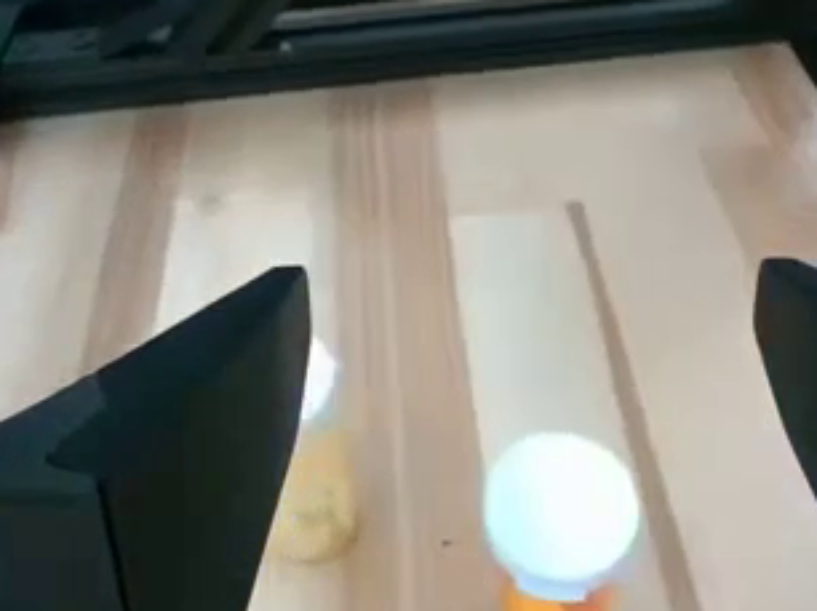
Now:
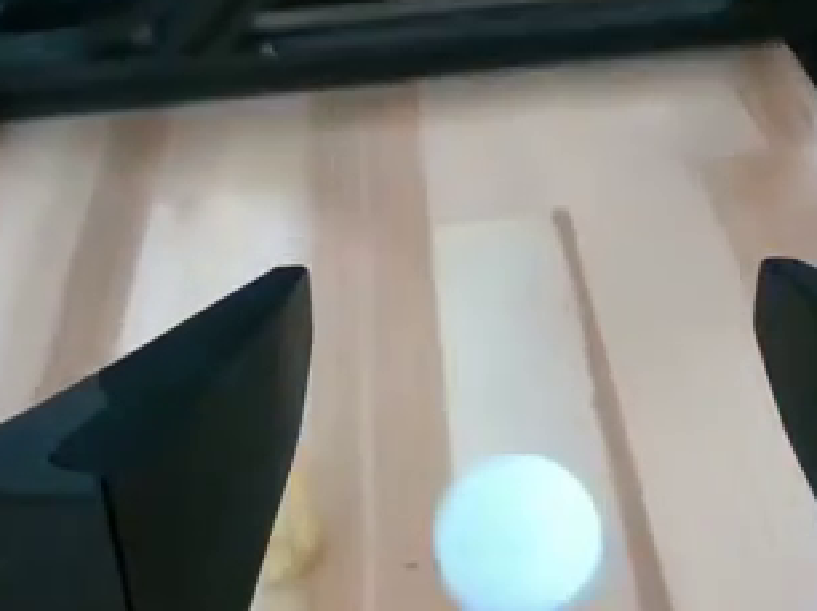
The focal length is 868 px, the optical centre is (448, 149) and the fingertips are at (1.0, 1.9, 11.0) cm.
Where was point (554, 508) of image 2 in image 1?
[596, 481]
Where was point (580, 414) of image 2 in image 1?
[601, 399]
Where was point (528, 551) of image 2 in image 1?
[574, 521]
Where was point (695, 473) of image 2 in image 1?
[711, 453]
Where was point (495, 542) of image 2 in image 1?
[542, 513]
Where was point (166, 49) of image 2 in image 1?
[185, 47]
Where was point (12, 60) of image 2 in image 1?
[34, 58]
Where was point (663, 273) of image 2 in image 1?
[674, 263]
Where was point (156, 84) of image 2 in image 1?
[176, 81]
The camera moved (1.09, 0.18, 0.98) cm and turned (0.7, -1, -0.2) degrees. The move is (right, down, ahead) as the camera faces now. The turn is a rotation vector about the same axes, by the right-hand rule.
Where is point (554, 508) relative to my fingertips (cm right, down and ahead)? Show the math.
Same point in image 1: (596, 481)
Lens distortion: small
Without the rotation = (596, 481) rotated by (-0.7, 1, 0.2) degrees = (611, 495)
Disparity in x = 611 - 554 = 57 px
Pixels from centre = 611 - 448 = 163 px
Depth = (focal length * move right - pixels from centre * move ahead) / disparity = (868 * 1.09 - 163 * 0.98) / 57 = (946.12 - 159.74) / 57 = 786.38 / 57 = 13.8 cm
Right of the camera = (x - centre x) * depth / focal length = (554 - 448) * 13.8 / 868 = 1.7 cm
Down from the camera = (y - centre y) * depth / focal length = (508 - 149) * 13.8 / 868 = 5.7 cm
From the fingertips = (right, down, depth) - fingertips = (1.7, 5.7, 13.8) - (1.0, 1.9, 11.0) = (0.7, 3.8, 2.8) cm
Would closing now pinch that exact spot? no
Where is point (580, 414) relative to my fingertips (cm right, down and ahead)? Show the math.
Same point in image 1: (601, 399)
Lens distortion: small
Without the rotation = (601, 399) rotated by (-0.7, 1, 0.2) degrees = (616, 412)
Disparity in x = 616 - 580 = 36 px
Pixels from centre = 616 - 448 = 168 px
Depth = (focal length * move right - pixels from centre * move ahead) / disparity = (868 * 1.09 - 168 * 0.98) / 36 = (946.12 - 164.64) / 36 = 781.48 / 36 = 21.7 cm
Right of the camera = (x - centre x) * depth / focal length = (580 - 448) * 21.7 / 868 = 3.3 cm
Down from the camera = (y - centre y) * depth / focal length = (414 - 149) * 21.7 / 868 = 6.6 cm
From the fingertips = (right, down, depth) - fingertips = (3.3, 6.6, 21.7) - (1.0, 1.9, 11.0) = (2.3, 4.7, 10.7) cm
Would closing now pinch that exact spot? no
